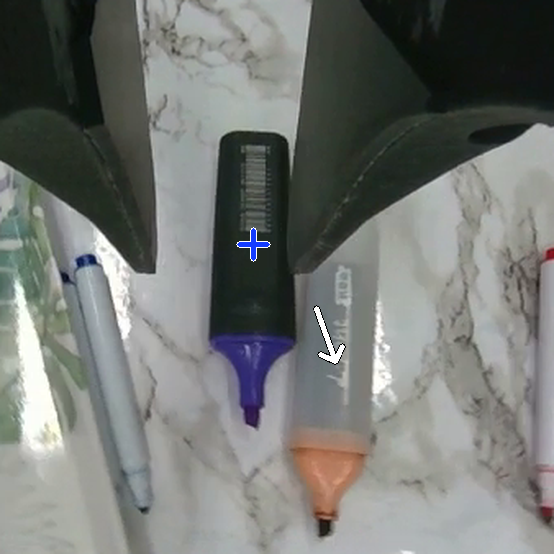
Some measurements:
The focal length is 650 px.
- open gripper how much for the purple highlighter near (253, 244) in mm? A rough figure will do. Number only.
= 26
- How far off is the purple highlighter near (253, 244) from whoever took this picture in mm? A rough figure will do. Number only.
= 205
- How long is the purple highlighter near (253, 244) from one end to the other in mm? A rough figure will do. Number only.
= 99
